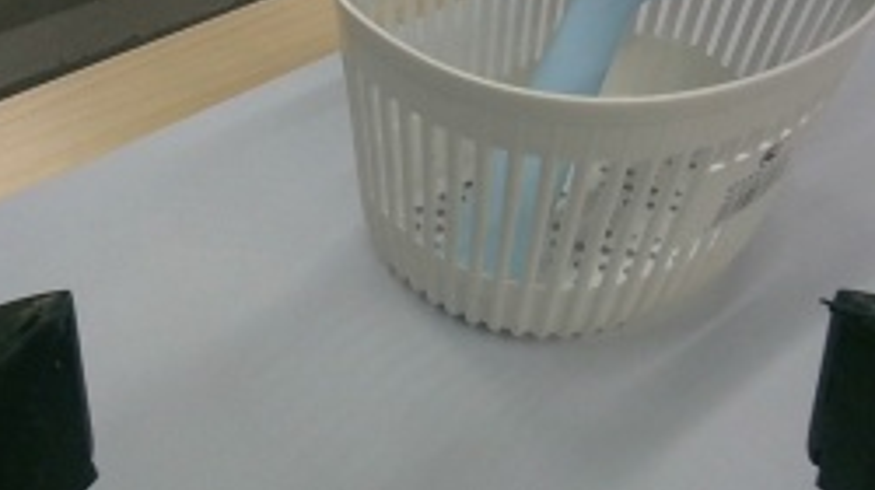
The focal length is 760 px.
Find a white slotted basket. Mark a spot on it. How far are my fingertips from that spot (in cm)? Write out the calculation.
Where the fingertips would meet: pixel (453, 313), depth ≈ 11.4 cm
White slotted basket: pixel (652, 159), depth ≈ 17.9 cm
Ahead = object depth − fingertip depth = 17.9 − 11.4 = 6.5 cm
Right of the fingertips ≈ 5.3 cm
Down from the fingertips ≈ -3.2 cm
Distance = √(ahead² + right² + down²) = √(6.5² + 5.3² + (-3.2)²) = 9.0 cm
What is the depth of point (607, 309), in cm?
23.3
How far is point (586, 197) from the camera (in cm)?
19.0
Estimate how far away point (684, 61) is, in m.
0.298
